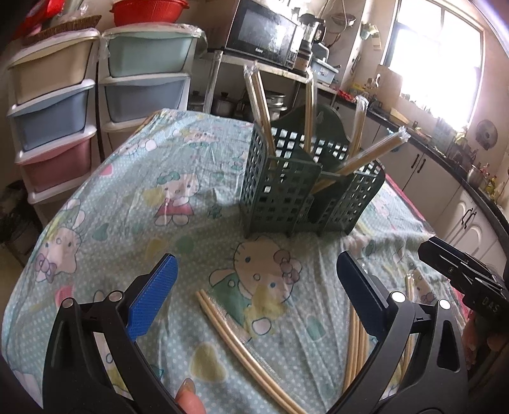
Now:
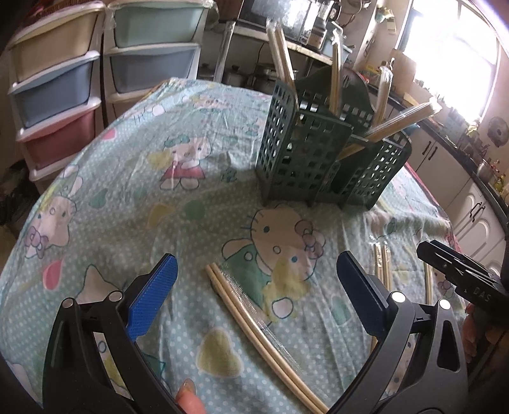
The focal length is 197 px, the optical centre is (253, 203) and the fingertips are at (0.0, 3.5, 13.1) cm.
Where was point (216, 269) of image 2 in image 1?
[204, 294]
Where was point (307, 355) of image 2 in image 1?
[285, 366]
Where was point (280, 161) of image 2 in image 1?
[257, 200]
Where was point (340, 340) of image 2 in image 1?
[315, 353]
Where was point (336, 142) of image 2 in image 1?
[307, 180]
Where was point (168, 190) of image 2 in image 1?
[162, 226]
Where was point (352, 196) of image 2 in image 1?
[330, 224]
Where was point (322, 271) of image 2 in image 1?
[298, 294]
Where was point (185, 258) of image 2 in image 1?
[178, 286]
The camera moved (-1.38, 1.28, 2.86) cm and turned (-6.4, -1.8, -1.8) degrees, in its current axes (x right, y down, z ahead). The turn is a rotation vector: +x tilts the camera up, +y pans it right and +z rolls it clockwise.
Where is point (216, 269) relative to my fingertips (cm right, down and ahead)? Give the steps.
Match in image 1: (204, 294)
Lens distortion: too large to triangulate
Depth by eye ≈ 14.5 cm
Right of the camera ≈ -2.9 cm
Down from the camera ≈ 5.1 cm
Offset = (right, down, depth) - fingertips = (-2.9, 5.1, 14.5) - (0.0, 3.5, 13.1) = (-2.9, 1.6, 1.4) cm
Would the fingertips close on that exact spot? no
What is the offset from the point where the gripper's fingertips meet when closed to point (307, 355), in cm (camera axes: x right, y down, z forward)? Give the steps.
Match in image 1: (285, 366)
Lens distortion: too large to triangulate
Depth by eye ≈ 11.1 cm
Right of the camera ≈ 4.1 cm
Down from the camera ≈ 11.5 cm
Offset = (right, down, depth) - fingertips = (4.1, 11.5, 11.1) - (0.0, 3.5, 13.1) = (4.1, 8.0, -2.0) cm
Would the fingertips close on that exact spot? no
